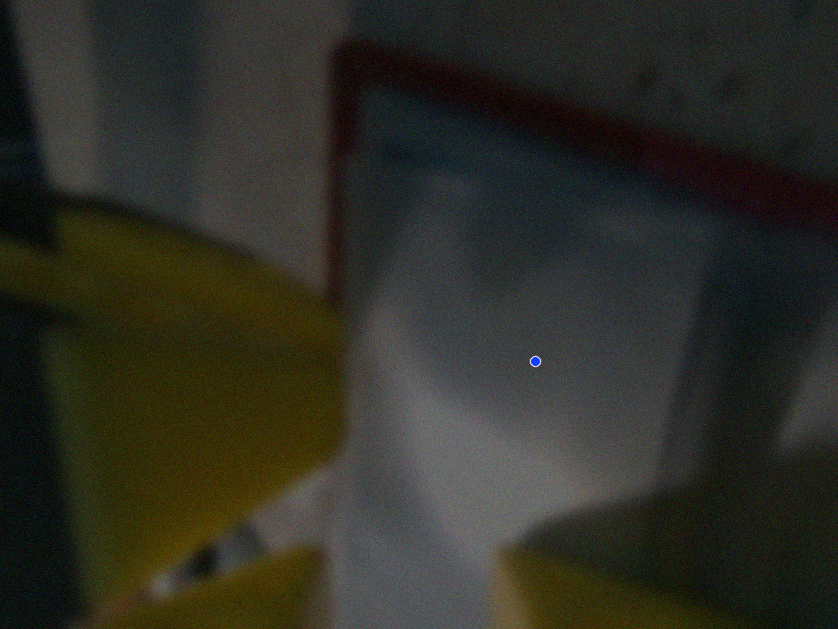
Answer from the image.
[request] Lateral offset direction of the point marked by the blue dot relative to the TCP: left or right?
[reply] right
